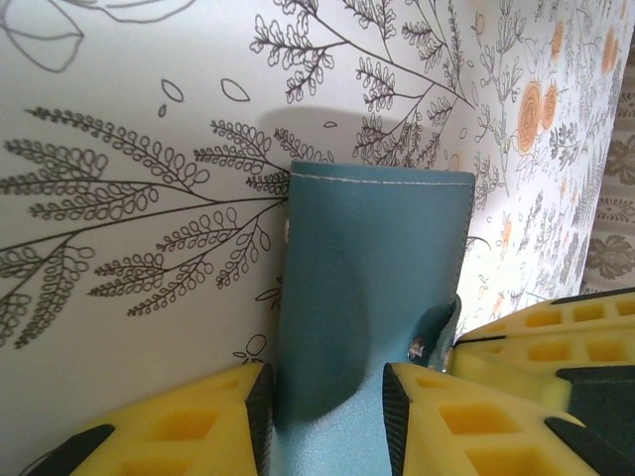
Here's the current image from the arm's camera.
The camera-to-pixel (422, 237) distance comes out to 102 mm.
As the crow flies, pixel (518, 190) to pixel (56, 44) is 234 mm.
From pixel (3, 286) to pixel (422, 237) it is 86 mm.
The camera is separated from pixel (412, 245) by 99 mm.
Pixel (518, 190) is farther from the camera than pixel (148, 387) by 155 mm.
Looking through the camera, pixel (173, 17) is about 65 mm away.
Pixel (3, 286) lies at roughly 55 mm from the camera.
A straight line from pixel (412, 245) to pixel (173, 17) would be 71 mm long.
